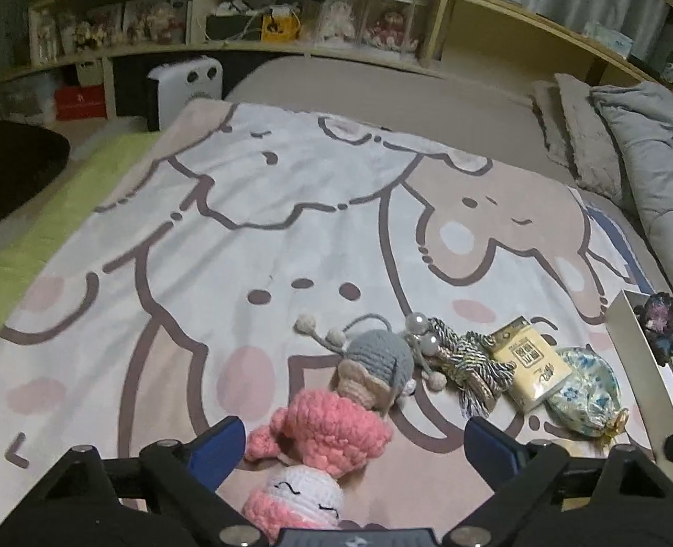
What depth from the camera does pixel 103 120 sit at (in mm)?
1128

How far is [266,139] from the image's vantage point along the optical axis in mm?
539

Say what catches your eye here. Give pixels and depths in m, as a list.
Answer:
- red box (80, 101): 1.097 m
- small cream-and-gold cardboard box (528, 362): 0.290 m
- cartoon-print blanket (262, 241): 0.379 m

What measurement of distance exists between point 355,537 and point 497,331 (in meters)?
0.30

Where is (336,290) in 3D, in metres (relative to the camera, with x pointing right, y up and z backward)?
(0.000, -0.015, -0.351)

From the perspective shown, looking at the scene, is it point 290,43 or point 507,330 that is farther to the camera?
point 290,43

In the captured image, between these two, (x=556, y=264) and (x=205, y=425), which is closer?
(x=205, y=425)

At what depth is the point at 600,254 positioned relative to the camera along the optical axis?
18.97 inches

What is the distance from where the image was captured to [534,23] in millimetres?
838

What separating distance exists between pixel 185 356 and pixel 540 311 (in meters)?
0.35

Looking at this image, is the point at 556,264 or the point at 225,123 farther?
the point at 225,123

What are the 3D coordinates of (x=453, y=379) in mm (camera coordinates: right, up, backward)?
(90, -81, -284)

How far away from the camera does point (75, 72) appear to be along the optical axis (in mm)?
1036

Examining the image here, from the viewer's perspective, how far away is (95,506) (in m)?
0.06

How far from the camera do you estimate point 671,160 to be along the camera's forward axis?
59.2 centimetres

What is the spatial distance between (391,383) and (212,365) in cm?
12.7

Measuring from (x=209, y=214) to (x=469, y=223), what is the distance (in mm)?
311

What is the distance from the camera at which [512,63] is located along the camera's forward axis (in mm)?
1136
